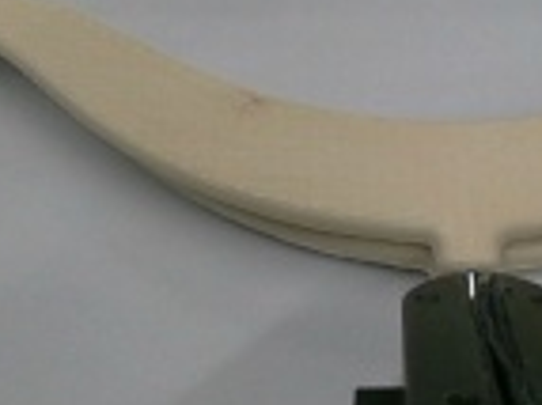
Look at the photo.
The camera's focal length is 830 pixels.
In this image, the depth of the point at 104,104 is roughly 0.125 m.
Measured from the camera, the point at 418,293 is 0.091 m away.
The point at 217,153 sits 0.120 m from the camera.
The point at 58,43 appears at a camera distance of 0.132 m.
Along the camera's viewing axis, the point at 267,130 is 0.121 m out.
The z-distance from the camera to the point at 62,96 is 0.127 m.
